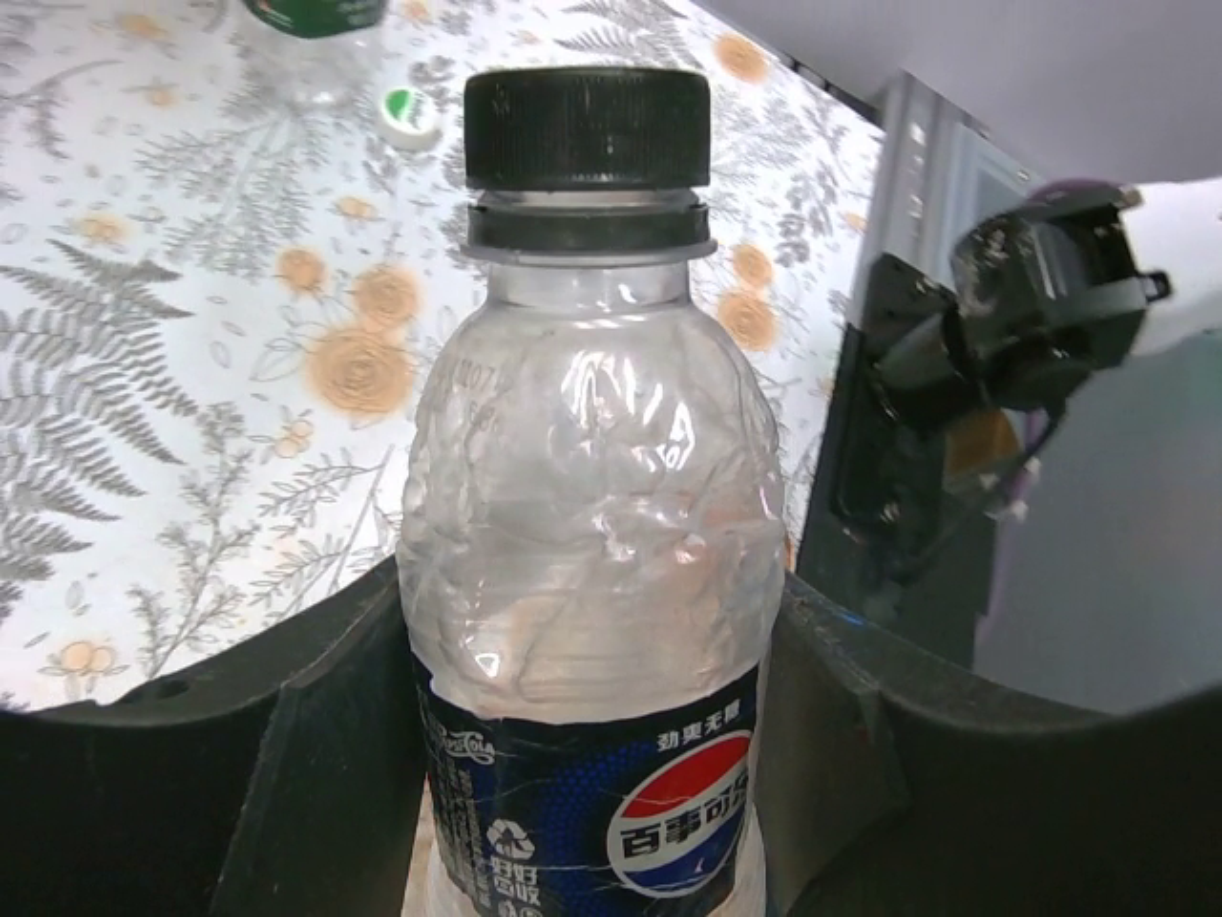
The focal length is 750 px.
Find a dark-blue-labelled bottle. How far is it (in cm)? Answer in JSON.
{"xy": [589, 497], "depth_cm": 8.4}
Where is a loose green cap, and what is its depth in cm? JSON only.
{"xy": [401, 111], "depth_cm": 37.8}
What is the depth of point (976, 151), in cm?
59.1
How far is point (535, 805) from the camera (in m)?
0.10
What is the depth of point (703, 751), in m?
0.10
